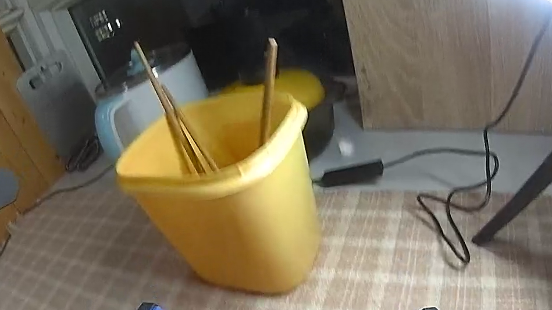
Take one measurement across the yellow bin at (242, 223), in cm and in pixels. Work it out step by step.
Physical span ~ 17.2 cm
Opposite edges: (206, 99), (228, 286)
Span in the image = sqrt((228 - 206)**2 + (286 - 99)**2) = 188 px
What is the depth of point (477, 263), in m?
0.274
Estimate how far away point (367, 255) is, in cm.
31.6
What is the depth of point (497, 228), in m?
0.261
